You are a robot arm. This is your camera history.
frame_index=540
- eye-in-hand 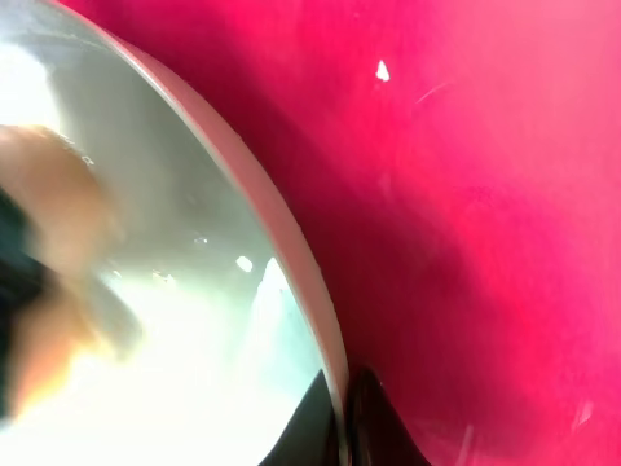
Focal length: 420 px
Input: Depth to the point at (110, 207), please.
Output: 12.2 cm
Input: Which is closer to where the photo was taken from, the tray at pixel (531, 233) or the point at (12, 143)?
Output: The tray at pixel (531, 233)
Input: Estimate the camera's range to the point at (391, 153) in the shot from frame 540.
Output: 7.8 cm
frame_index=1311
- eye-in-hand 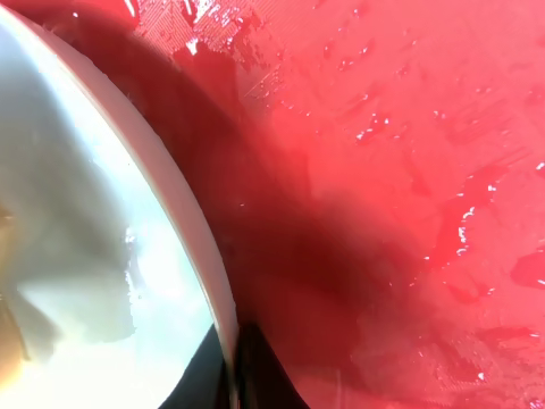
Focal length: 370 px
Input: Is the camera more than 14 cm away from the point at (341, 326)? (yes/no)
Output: No
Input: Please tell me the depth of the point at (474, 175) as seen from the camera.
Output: 6.7 cm
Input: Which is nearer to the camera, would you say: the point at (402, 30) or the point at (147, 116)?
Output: The point at (402, 30)
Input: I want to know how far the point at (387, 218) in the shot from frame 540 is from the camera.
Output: 8.2 cm
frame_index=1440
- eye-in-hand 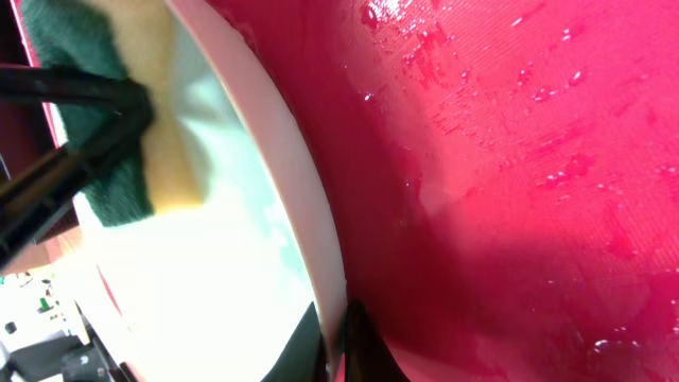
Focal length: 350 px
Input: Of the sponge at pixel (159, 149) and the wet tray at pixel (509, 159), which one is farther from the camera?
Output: The sponge
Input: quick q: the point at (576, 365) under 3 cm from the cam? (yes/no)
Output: No
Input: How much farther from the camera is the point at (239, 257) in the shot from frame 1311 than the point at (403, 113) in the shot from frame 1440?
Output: 2.2 cm
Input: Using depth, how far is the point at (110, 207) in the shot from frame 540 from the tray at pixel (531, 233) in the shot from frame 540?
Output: 10.8 cm
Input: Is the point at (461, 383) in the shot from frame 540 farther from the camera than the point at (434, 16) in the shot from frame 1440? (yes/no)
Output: Yes
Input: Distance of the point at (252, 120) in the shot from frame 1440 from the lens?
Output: 7.8 cm
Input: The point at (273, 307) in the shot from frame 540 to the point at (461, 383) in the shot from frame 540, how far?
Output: 4.5 cm
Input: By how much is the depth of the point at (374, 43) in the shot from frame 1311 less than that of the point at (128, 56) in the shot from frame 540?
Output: 3.3 cm
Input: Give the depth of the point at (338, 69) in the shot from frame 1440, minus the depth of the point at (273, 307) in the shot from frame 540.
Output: -2.5 cm
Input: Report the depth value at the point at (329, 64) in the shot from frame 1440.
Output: 7.7 cm
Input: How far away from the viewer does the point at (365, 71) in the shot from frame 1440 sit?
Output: 7.1 cm
